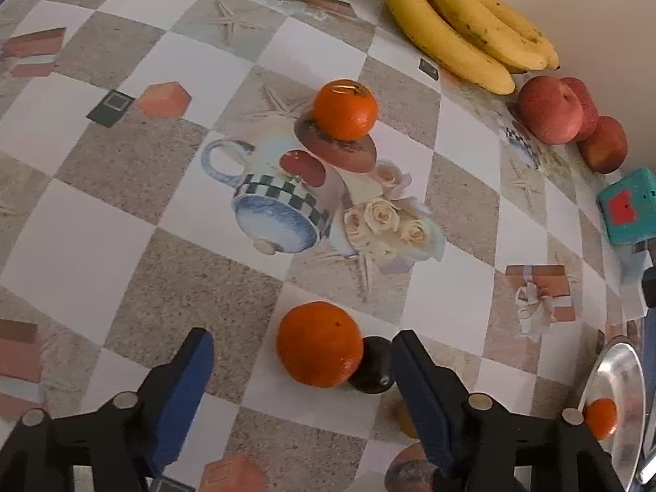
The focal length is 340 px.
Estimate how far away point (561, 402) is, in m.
0.194
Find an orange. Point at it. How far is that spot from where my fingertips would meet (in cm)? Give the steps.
Where the fingertips would meet: at (298, 332), depth ≈ 13.1 cm
Orange: at (319, 344), depth ≈ 12.8 cm
Ahead = object depth - fingertip depth = 12.8 - 13.1 = -0.3 cm
Right of the fingertips ≈ 0.8 cm
Down from the fingertips ≈ 0.4 cm
Distance = sqrt(ahead^2 + right^2 + down^2) = sqrt((-0.3)^2 + 0.8^2 + 0.4^2) = 0.9 cm
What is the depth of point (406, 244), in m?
0.189
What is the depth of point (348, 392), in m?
0.154
